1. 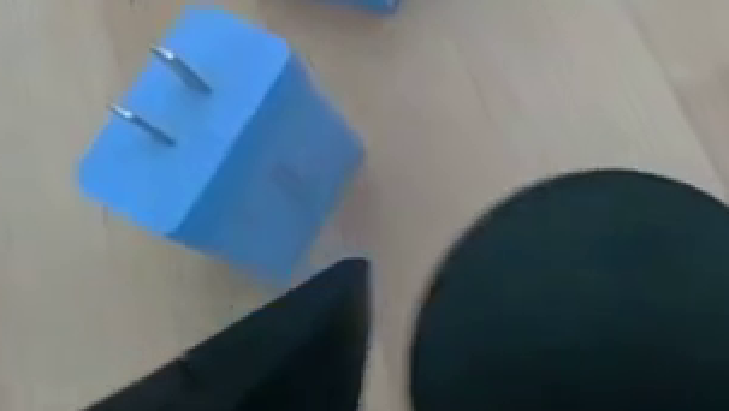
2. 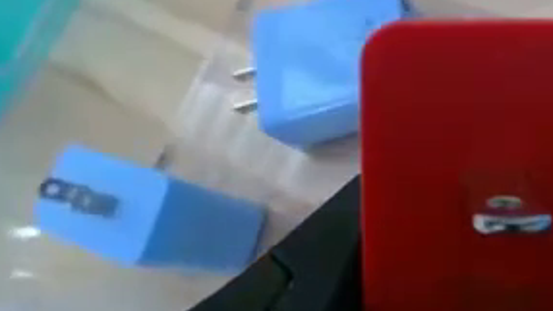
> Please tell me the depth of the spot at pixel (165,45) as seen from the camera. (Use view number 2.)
291 mm
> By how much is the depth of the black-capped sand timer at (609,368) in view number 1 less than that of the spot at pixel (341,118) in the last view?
137 mm
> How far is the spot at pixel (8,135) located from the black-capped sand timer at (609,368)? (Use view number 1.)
216 mm
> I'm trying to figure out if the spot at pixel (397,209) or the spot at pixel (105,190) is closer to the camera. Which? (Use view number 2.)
the spot at pixel (397,209)
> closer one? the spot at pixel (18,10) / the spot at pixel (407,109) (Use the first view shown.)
the spot at pixel (407,109)
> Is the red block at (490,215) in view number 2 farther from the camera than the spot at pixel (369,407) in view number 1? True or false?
false
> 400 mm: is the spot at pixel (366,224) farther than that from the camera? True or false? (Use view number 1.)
false
